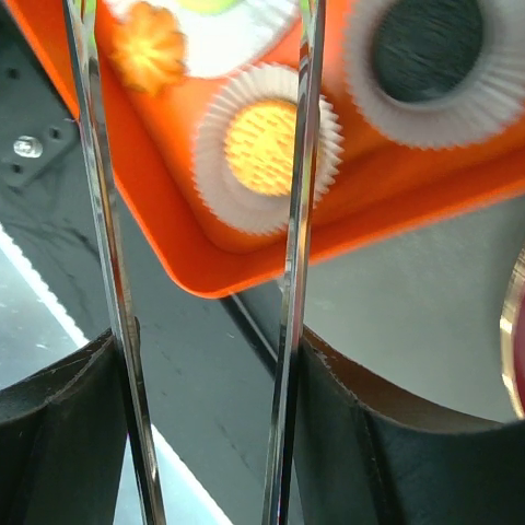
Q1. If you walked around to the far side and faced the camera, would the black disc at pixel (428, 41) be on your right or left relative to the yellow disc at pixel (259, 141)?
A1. left

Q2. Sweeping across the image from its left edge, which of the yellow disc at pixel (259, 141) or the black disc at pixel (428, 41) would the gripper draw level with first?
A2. the yellow disc

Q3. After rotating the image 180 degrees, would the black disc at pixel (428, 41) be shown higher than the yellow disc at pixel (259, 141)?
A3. no

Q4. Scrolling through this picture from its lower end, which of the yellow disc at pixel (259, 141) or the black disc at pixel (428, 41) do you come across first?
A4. the yellow disc

